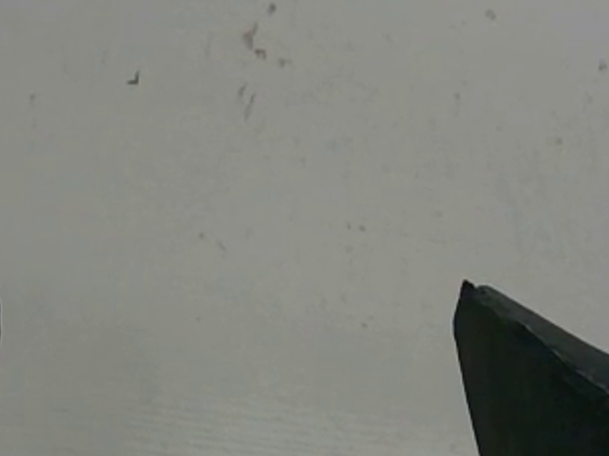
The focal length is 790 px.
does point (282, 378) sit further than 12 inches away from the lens yes
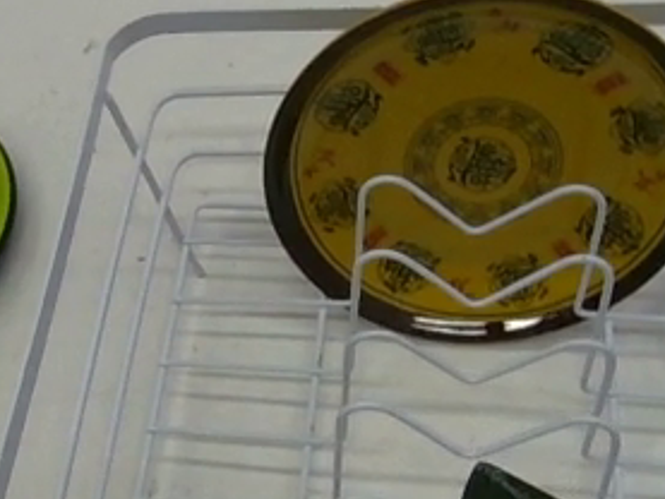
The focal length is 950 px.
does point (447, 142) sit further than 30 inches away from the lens no
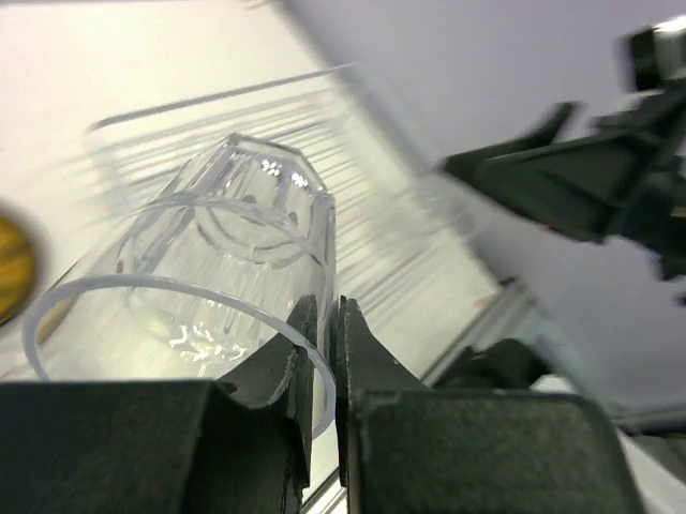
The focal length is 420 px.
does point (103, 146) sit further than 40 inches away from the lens no
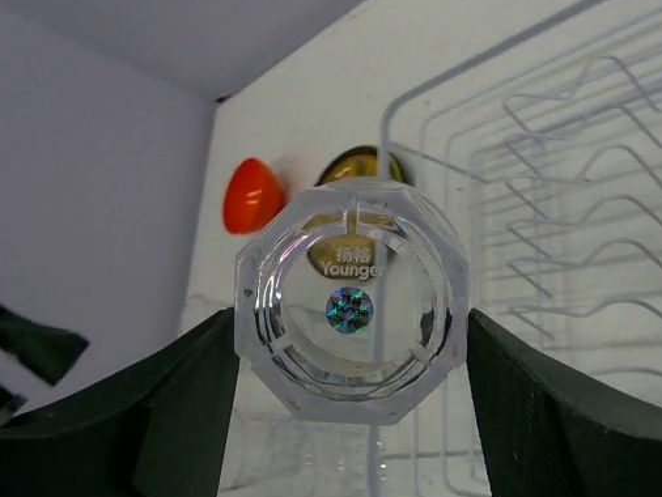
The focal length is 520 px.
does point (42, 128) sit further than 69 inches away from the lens no
